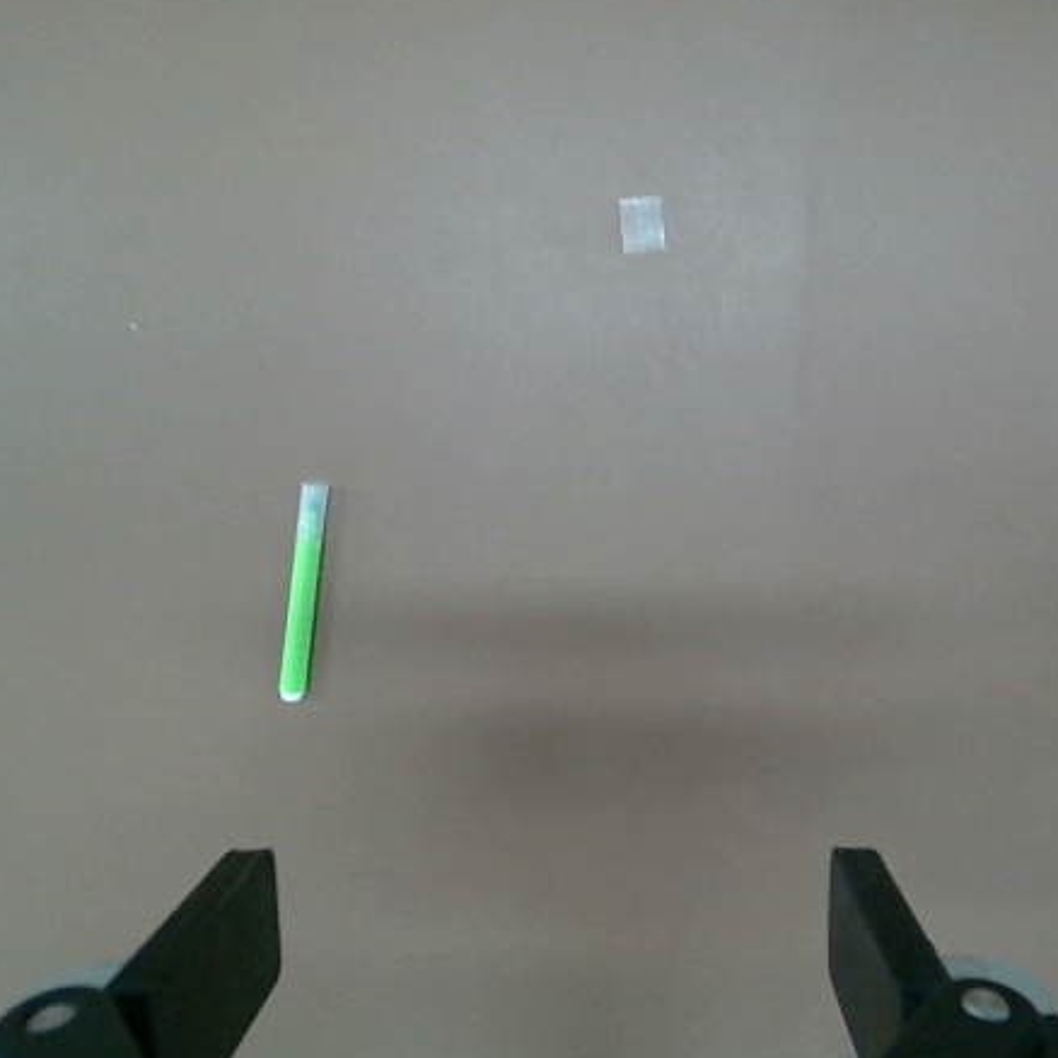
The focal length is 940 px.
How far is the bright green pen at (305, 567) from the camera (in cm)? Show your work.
Physical span ≈ 13.5 cm
Endpoints: (291, 702), (315, 483)
Span in the image = √((315 − 291)² + (702 − 483)²) = 220 px
Depth = focal length × physical span / span in the image = 940 × 13.5 / 220 = 57.7 cm
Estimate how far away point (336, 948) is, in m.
0.596
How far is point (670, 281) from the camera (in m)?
0.531
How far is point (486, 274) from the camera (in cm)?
53.4
